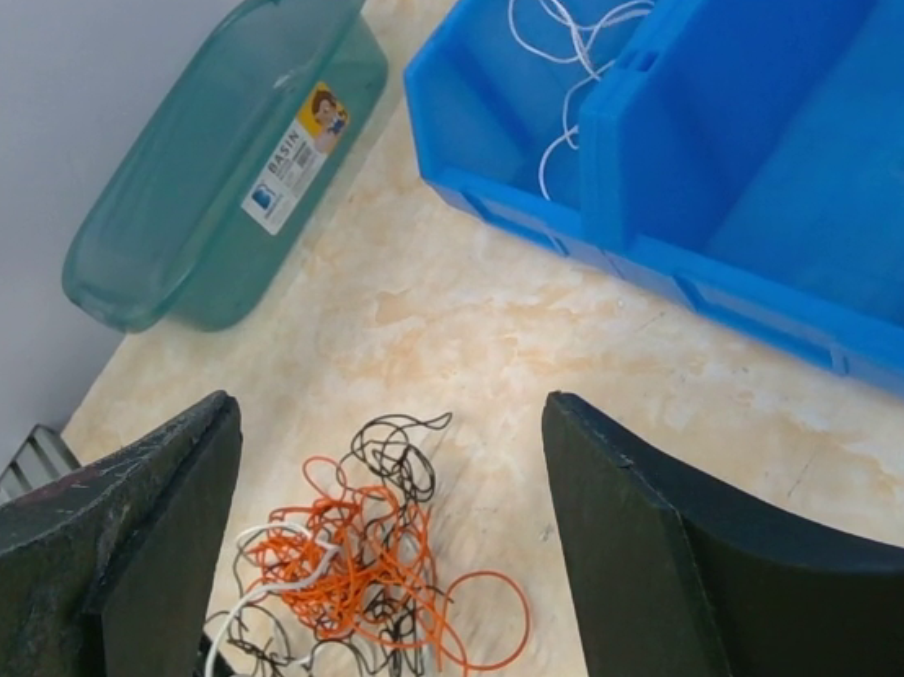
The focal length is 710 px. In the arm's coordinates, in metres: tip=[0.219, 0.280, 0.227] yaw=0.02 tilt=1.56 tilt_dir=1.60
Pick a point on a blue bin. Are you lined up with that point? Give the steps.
Blue bin: pixel (823, 123)
Spot straight below the gripper: (700, 630)
Offset right in the picture ~ 0.127 m
Offset up in the picture ~ 0.223 m
Picture right, in the arm's axes = (cos(yaw), sin(yaw)) = (cos(0.02), sin(0.02)) = (1.000, 0.020)
Picture up, in the arm's axes = (-sin(yaw), cos(yaw)) = (-0.020, 1.000)
Move = offset right * picture right + offset up * picture up = 0.127 * (1.000, 0.020) + 0.223 * (-0.020, 1.000) = (0.123, 0.226) m
Target = tip + move = (0.219, 0.280) + (0.123, 0.226) = (0.342, 0.506) m
Length of the move = sqrt(0.123**2 + 0.226**2) = 0.257 m
Lined up (within 0.02 m)? 0.257 >= 0.02, so no
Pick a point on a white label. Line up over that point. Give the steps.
White label: pixel (294, 162)
Spot straight below the gripper: (700, 630)
Offset right in the picture ~ -0.209 m
Offset up in the picture ~ 0.371 m
Picture right, in the arm's axes = (cos(yaw), sin(yaw)) = (cos(0.02), sin(0.02)) = (1.000, 0.020)
Picture up, in the arm's axes = (-sin(yaw), cos(yaw)) = (-0.020, 1.000)
Move = offset right * picture right + offset up * picture up = -0.209 * (1.000, 0.020) + 0.371 * (-0.020, 1.000) = (-0.216, 0.367) m
Target = tip + move = (0.219, 0.280) + (-0.216, 0.367) = (0.003, 0.647) m
Length of the move = sqrt((-0.216)**2 + 0.367**2) = 0.426 m
Already lined up (within 0.02 m)? 0.426 >= 0.02, so no
